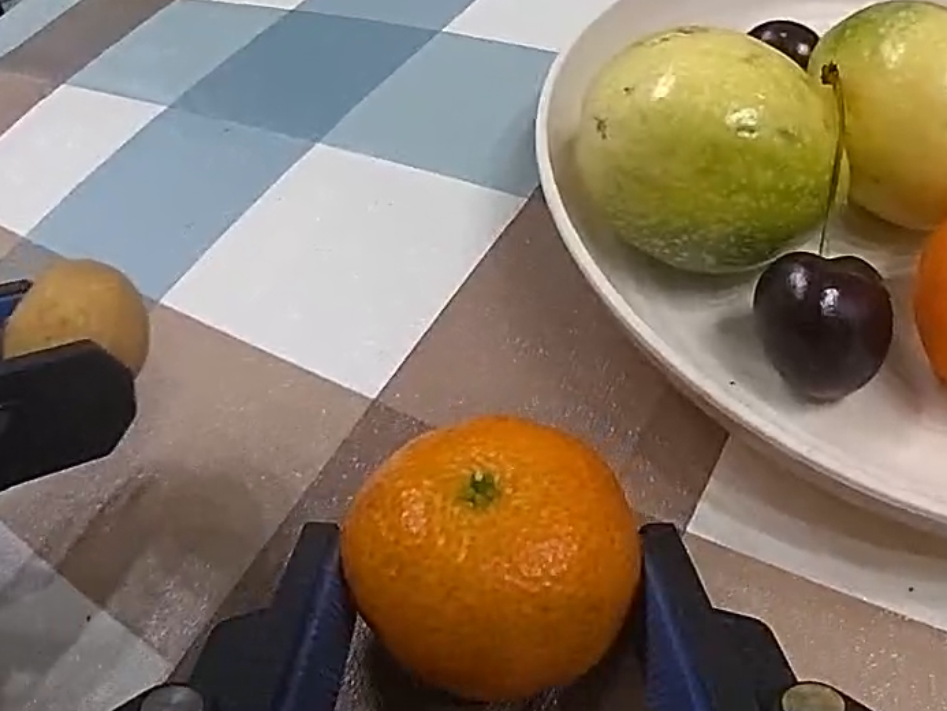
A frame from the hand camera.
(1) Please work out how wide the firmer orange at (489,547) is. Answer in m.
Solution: 0.039 m
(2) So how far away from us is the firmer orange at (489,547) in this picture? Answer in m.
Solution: I'd estimate 0.101 m.
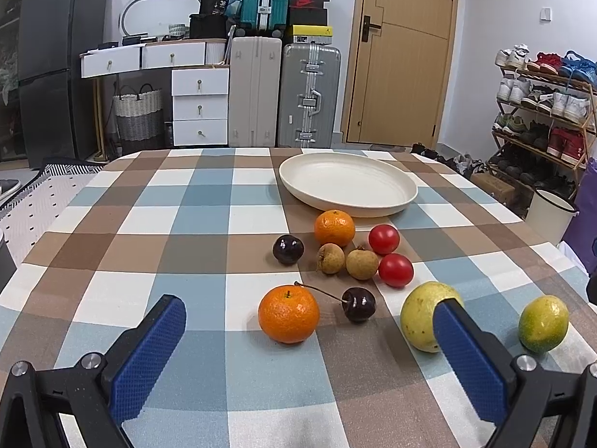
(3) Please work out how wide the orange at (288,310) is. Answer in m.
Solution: 0.041 m
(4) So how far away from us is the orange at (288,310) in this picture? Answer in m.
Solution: I'd estimate 0.182 m.
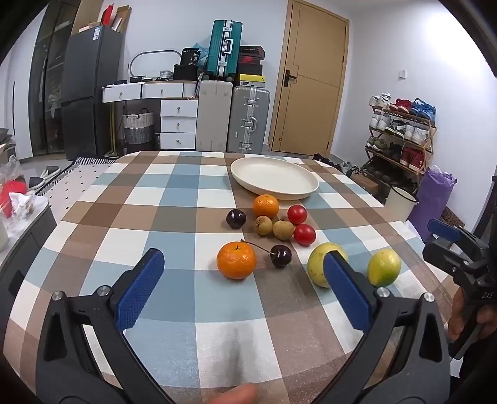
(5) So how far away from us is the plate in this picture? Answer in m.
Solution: I'd estimate 0.434 m.
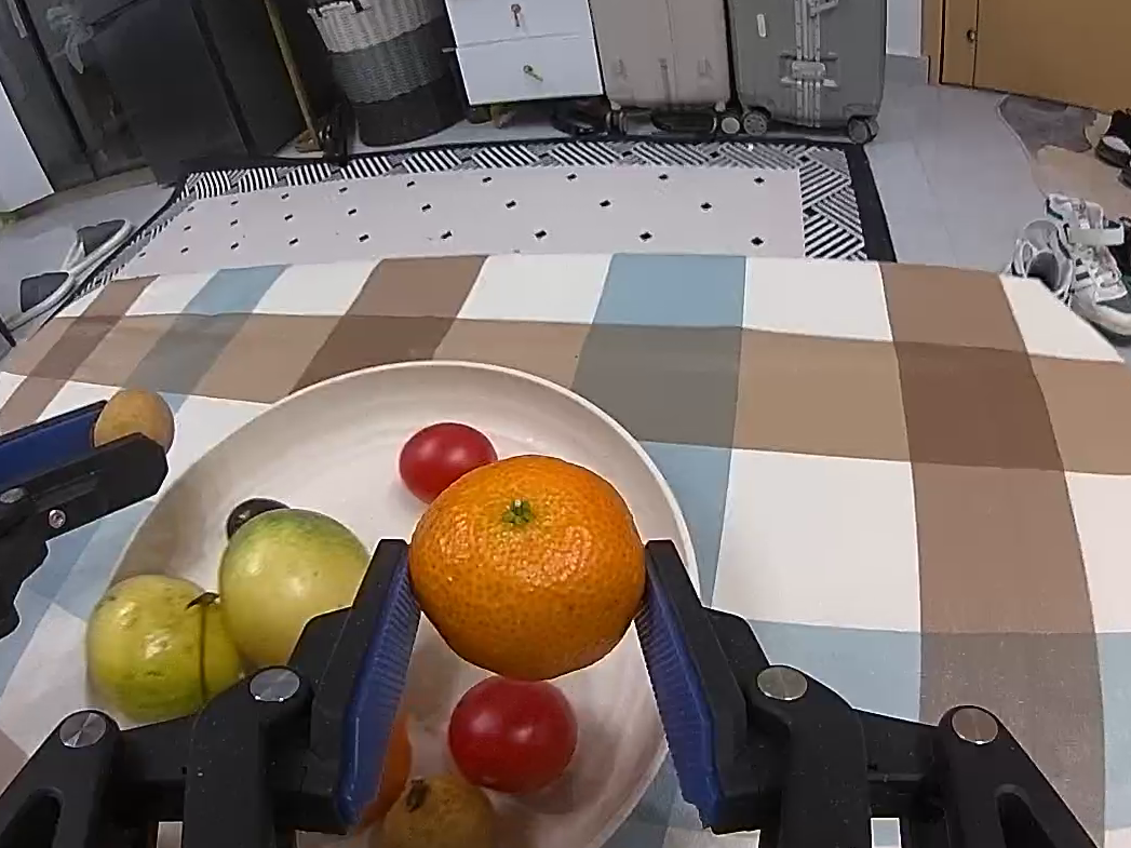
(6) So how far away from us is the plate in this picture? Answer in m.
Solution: I'd estimate 0.246 m.
